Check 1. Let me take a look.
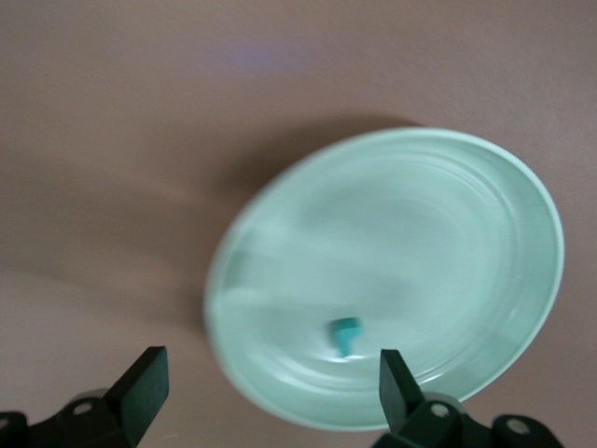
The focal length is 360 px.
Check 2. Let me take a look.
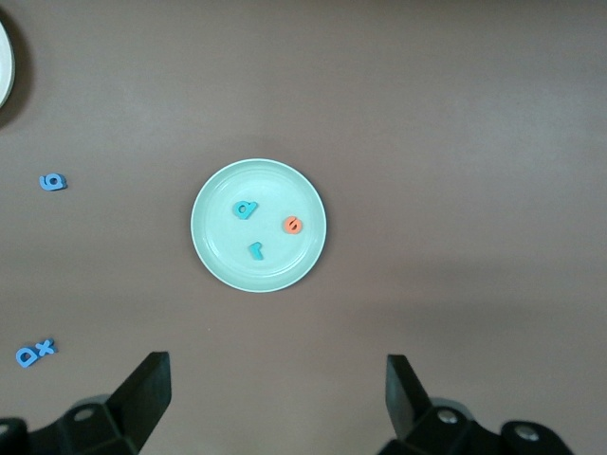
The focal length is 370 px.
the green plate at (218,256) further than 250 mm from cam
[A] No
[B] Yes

[B]

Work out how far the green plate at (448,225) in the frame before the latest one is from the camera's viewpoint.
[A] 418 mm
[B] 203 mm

[B]

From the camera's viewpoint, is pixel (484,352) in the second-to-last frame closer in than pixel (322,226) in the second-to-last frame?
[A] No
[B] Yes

[A]

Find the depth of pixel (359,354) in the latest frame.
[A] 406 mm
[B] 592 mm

[B]

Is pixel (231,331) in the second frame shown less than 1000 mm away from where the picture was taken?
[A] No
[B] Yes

[B]

